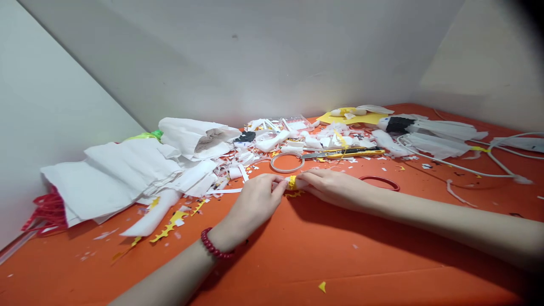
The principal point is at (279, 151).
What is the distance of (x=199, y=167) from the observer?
0.323 metres

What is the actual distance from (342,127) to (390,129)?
12.2 centimetres

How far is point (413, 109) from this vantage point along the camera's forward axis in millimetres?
459

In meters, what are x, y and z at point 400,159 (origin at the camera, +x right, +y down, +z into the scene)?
(0.264, 0.023, 0.291)

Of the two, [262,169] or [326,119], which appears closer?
[262,169]

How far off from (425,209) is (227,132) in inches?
19.15

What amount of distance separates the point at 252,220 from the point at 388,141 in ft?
1.193

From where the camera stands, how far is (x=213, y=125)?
359 millimetres

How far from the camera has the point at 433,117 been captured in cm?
40.3

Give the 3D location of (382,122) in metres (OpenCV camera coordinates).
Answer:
(0.283, -0.108, 0.368)

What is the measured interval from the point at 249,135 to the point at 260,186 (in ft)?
1.032

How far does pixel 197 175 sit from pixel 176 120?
26.6cm

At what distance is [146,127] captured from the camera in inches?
21.59

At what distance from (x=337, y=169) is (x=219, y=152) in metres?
0.322

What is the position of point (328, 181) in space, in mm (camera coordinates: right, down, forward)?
(67, 53, 182)

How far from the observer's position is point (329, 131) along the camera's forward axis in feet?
1.395

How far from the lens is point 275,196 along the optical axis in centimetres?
19.4

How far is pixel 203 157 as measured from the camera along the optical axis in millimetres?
359

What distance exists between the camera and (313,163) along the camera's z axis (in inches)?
12.66
